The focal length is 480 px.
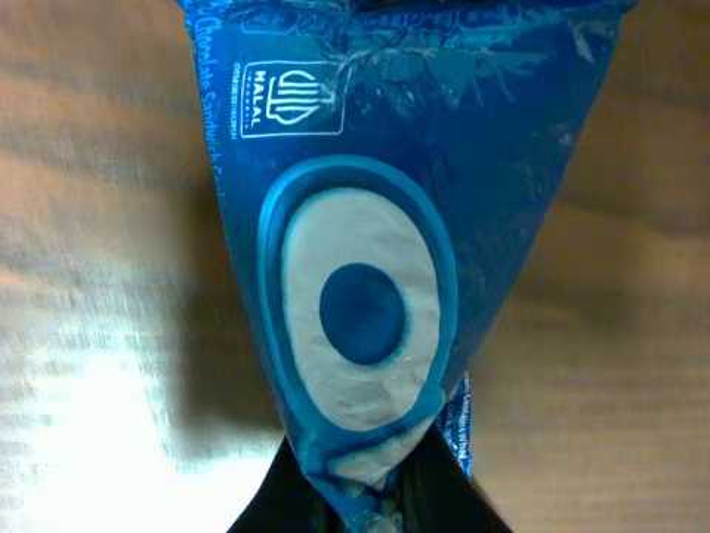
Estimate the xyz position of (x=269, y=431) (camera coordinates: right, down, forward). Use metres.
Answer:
(-0.018, 0.034, 0.099)

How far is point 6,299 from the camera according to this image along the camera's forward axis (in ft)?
0.284

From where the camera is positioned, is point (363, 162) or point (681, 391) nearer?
point (363, 162)

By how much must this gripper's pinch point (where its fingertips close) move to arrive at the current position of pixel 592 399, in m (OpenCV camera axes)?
(0.055, -0.004, 0.014)

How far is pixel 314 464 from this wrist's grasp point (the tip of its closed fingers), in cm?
3.3

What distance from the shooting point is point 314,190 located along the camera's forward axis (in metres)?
0.061

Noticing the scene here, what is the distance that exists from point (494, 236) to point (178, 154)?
5.7cm

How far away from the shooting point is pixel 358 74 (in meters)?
0.063

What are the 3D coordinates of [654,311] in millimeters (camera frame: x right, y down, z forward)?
(67, 10, 107)

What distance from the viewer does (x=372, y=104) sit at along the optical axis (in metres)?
0.062

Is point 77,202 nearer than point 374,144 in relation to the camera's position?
No

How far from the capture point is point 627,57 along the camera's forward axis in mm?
95

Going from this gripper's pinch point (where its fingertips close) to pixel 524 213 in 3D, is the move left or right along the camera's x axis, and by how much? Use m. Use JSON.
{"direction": "right", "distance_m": 0.026}

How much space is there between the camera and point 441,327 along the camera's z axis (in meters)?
0.065

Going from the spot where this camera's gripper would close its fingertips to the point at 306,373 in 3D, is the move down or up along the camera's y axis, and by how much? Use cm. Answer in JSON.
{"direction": "up", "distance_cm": 2.0}

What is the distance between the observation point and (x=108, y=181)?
0.085 meters

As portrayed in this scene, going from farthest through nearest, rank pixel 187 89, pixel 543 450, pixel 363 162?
pixel 543 450 → pixel 187 89 → pixel 363 162

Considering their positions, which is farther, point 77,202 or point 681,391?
point 681,391

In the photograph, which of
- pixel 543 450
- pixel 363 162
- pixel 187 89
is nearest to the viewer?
pixel 363 162

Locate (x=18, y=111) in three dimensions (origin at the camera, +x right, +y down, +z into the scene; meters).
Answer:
(-0.058, -0.027, 0.081)

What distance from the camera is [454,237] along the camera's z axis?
0.065 metres

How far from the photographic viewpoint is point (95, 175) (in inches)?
3.33

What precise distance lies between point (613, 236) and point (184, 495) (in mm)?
105

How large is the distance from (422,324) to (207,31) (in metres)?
0.051

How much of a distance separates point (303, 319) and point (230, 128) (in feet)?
0.091
